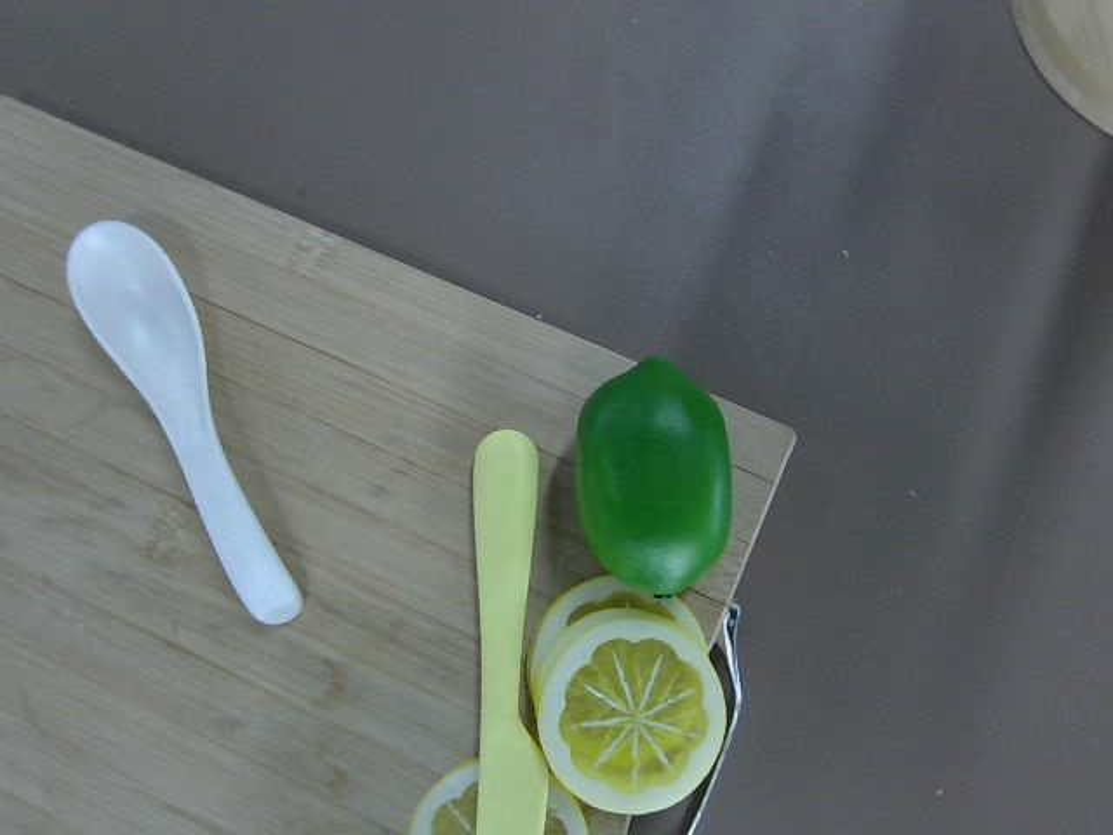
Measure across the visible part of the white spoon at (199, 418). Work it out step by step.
Physical size ≈ 14.6 cm
Opposite edges: (91, 227), (302, 601)
Apparent size = sqrt((302 - 91)^2 + (601 - 227)^2) = 429 px
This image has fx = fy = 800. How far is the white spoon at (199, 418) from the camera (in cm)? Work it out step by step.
Distance = focal length * physical size / apparent size = 800 * 14.6 / 429 = 27.2 cm
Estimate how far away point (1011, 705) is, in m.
0.277
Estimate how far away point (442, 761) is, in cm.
26.4
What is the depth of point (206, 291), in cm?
29.2
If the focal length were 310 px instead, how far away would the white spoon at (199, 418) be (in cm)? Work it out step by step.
Distance = focal length * physical size / apparent size = 310 * 14.6 / 429 = 10.6 cm
